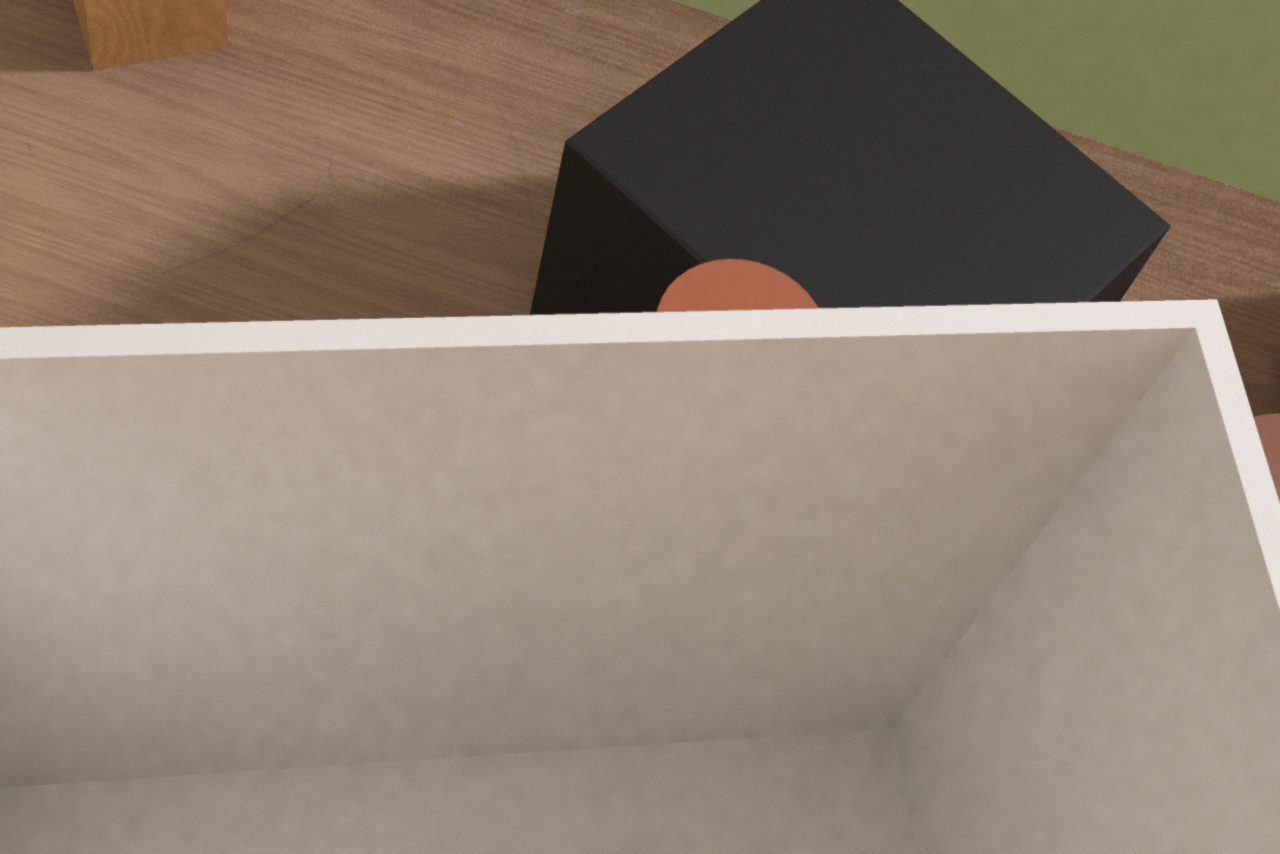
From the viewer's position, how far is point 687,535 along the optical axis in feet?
1.093

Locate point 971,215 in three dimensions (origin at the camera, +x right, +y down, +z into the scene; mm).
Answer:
(68, -43, 405)

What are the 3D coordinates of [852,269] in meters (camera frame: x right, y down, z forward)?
(0.042, -0.031, 0.394)

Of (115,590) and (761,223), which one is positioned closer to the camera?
(115,590)

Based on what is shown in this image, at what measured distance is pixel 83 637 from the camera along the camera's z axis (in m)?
0.339

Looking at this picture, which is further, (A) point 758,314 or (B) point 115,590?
(B) point 115,590

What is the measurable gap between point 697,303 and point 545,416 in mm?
59

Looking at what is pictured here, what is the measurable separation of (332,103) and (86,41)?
6.1cm

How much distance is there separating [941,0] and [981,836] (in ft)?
1.795

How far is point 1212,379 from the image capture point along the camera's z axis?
0.942 feet

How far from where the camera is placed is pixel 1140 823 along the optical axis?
31.5cm

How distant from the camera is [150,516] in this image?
303mm

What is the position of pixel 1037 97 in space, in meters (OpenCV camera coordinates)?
(0.178, -0.148, 0.892)

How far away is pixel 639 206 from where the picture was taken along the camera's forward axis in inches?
15.52

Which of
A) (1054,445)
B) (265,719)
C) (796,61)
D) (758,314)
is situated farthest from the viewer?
(796,61)

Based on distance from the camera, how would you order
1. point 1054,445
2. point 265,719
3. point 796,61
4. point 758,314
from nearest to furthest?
1. point 758,314
2. point 1054,445
3. point 265,719
4. point 796,61

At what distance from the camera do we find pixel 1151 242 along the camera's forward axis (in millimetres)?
410

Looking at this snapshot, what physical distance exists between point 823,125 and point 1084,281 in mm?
62

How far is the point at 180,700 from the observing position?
37.0 centimetres

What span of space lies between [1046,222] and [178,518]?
19.4 cm

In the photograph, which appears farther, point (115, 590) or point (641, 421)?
point (115, 590)

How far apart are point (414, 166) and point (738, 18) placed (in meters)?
0.106

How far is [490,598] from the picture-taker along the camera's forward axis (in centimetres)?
34.6
